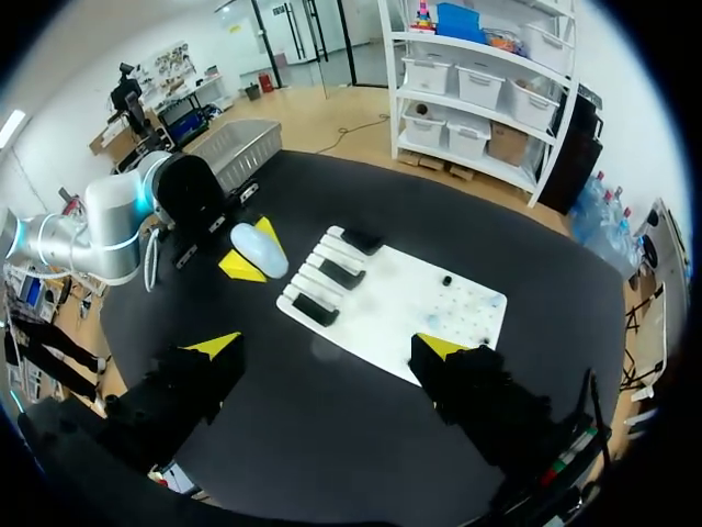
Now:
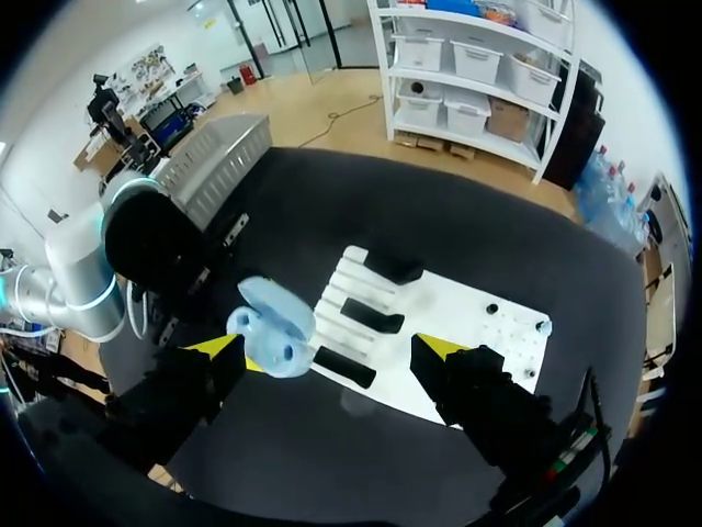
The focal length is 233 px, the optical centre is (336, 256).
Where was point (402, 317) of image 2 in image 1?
[363, 273]
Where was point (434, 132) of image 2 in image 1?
[436, 152]
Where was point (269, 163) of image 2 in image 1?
[277, 161]
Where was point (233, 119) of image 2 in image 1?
[250, 122]
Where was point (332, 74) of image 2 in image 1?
[346, 90]
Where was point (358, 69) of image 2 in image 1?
[370, 87]
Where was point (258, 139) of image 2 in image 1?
[270, 142]
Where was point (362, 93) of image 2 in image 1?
[372, 111]
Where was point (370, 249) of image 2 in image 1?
[347, 229]
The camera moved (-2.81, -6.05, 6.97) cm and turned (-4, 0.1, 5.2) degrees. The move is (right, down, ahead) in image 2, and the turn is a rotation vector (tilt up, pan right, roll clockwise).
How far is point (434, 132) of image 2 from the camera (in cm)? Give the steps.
Same point in image 1: (436, 152)
Lens distortion: too large to triangulate
Estimated depth ≈ 128.2 cm
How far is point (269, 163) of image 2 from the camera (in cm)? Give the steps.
Same point in image 1: (277, 161)
Lens distortion: too large to triangulate
Estimated depth ≈ 43.1 cm
